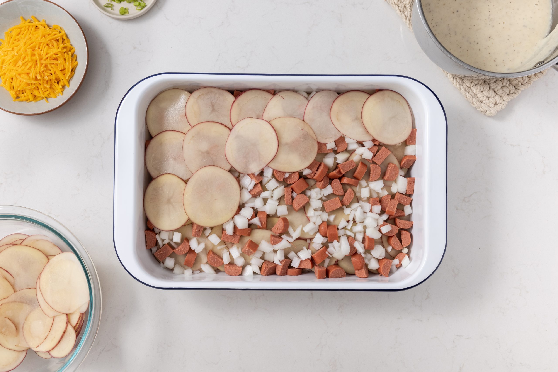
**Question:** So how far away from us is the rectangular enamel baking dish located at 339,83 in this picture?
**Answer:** 45.6 centimeters

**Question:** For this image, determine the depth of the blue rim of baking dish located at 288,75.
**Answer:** 45.5 centimeters

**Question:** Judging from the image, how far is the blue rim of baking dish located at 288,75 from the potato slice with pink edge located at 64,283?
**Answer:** 32.5 centimeters

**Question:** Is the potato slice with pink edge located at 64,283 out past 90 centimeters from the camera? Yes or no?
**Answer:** No

